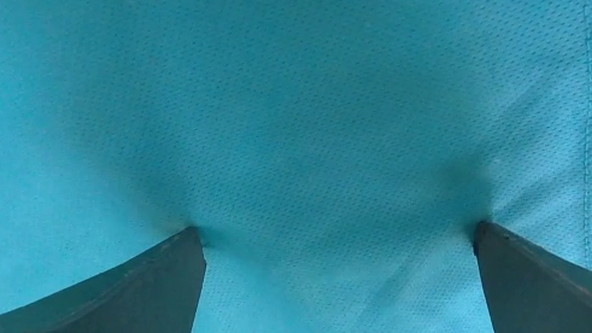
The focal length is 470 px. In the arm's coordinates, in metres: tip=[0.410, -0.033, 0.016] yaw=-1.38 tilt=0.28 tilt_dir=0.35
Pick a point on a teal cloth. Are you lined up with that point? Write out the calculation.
Teal cloth: pixel (327, 74)
Spot straight below the gripper: (339, 230)
Error right in the picture ≈ -0.003 m
Error up in the picture ≈ 0.049 m
Picture right, in the arm's axes = (cos(yaw), sin(yaw)) = (cos(-1.38), sin(-1.38)) = (0.190, -0.982)
Picture up, in the arm's axes = (-sin(yaw), cos(yaw)) = (0.982, 0.190)
Move = error right × picture right + error up × picture up = -0.003 × (0.190, -0.982) + 0.049 × (0.982, 0.190) = (0.048, 0.012) m
New position = tip + move = (0.410, -0.033) + (0.048, 0.012) = (0.458, -0.021) m
Length of the move = √(0.048² + 0.012²) = 0.049 m
Lined up (within 0.02 m)? 0.049 ≥ 0.02, so no
